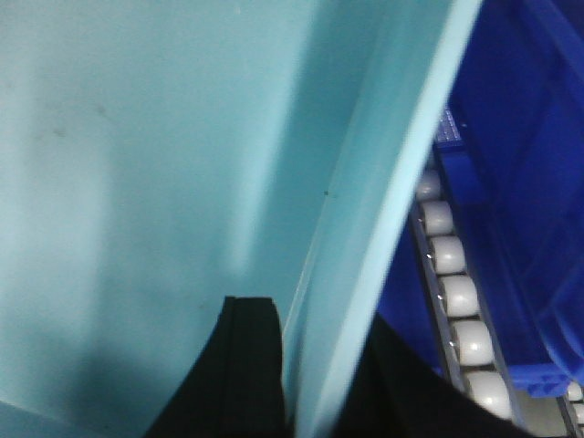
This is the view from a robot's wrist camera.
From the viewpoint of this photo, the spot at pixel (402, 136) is 8.4 centimetres away.
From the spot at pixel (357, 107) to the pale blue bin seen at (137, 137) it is 8.8 centimetres.
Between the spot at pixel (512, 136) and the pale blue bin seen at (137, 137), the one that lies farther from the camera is the spot at pixel (512, 136).
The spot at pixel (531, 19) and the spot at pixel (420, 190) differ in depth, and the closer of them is the spot at pixel (531, 19).
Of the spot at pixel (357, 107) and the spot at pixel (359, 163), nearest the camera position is the spot at pixel (359, 163).
